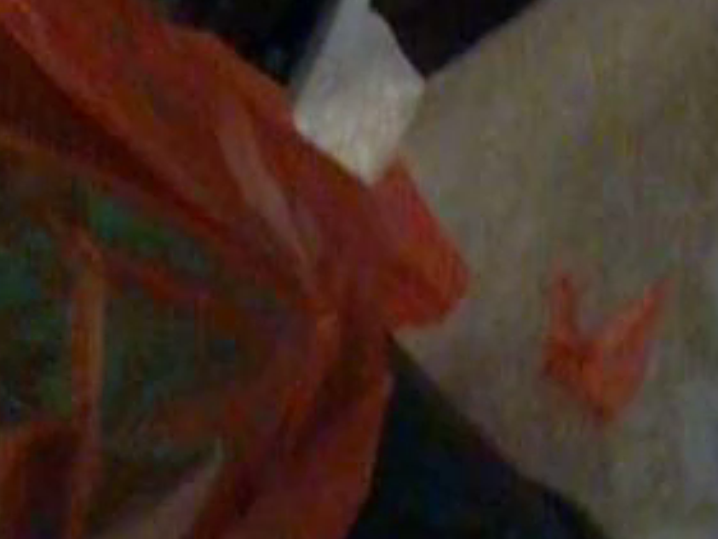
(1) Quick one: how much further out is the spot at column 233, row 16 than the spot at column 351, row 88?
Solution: 146 millimetres
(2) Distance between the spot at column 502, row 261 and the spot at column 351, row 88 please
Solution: 437 millimetres
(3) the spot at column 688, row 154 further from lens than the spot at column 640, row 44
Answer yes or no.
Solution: no
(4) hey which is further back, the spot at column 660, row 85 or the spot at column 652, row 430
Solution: the spot at column 660, row 85
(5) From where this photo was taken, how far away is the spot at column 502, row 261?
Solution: 513 millimetres
